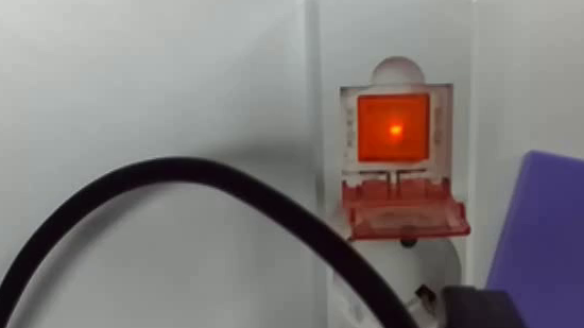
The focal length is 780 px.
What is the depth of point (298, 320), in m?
0.282
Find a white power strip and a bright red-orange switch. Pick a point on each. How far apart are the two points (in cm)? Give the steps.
White power strip: at (389, 36), depth: about 22.4 cm
Bright red-orange switch: at (393, 114), depth: about 23.3 cm
Difference in the image plane: about 2.1 cm
Depth difference = 23.3 - 22.4 = 0.9 cm
Straight-line distance = sqrt(difference in the image plane^2 + depth difference^2) = sqrt(2.1^2 + 0.9^2) = 2.3 cm
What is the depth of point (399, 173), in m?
0.240
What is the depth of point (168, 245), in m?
0.271
